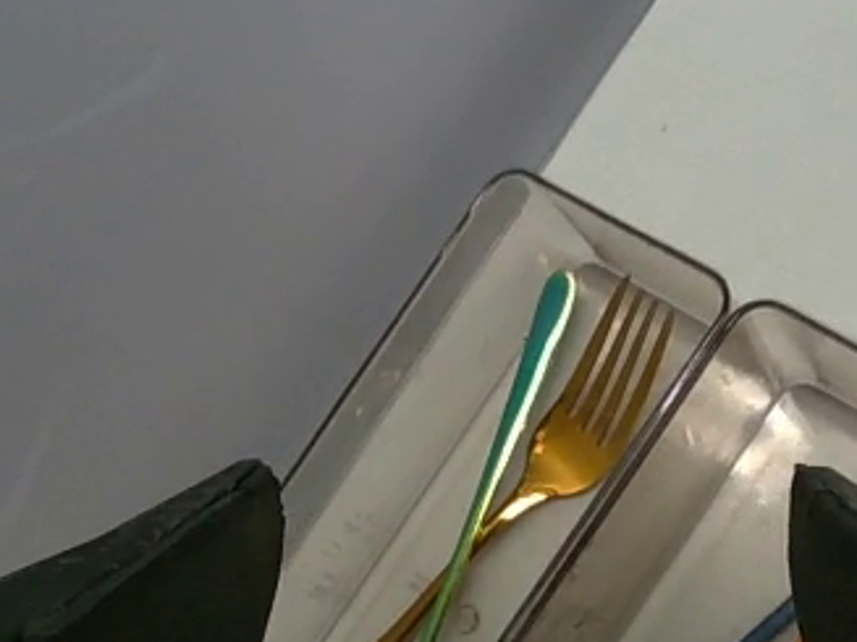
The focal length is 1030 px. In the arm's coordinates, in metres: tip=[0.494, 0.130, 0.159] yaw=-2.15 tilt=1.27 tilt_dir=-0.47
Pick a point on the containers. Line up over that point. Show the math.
Containers: at (653, 454)
Where the gripper would land: (723, 618)
Error right in the image ≈ -0.004 m
Error up in the image ≈ 0.030 m
Image right, in the arm's axes = (cos(yaw), sin(yaw)) = (cos(-2.15), sin(-2.15)) = (-0.547, -0.837)
Image up, in the arm's axes = (-sin(yaw), cos(yaw)) = (0.837, -0.547)
Move = error right × image right + error up × image up = -0.004 × (-0.547, -0.837) + 0.030 × (0.837, -0.547) = (0.027, -0.013) m
New position = tip + move = (0.494, 0.130) + (0.027, -0.013) = (0.521, 0.117) m
Length of the move = √(0.027² + (-0.013)²) = 0.030 m
Lined up already (within 0.02 m)? 0.030 ≥ 0.02, so no
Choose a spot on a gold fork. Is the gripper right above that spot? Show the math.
Gold fork: at (583, 420)
Where the gripper would land: (723, 618)
Error right in the image ≈ -0.037 m
Error up in the image ≈ 0.057 m
Image right, in the arm's axes = (cos(yaw), sin(yaw)) = (cos(-2.15), sin(-2.15)) = (-0.547, -0.837)
Image up, in the arm's axes = (-sin(yaw), cos(yaw)) = (0.837, -0.547)
Move = error right × image right + error up × image up = -0.037 × (-0.547, -0.837) + 0.057 × (0.837, -0.547) = (0.068, 0.000) m
New position = tip + move = (0.494, 0.130) + (0.068, 0.000) = (0.562, 0.130) m
Length of the move = √(0.068² + 0.000²) = 0.068 m
Lined up (within 0.02 m)? 0.068 ≥ 0.02, so no
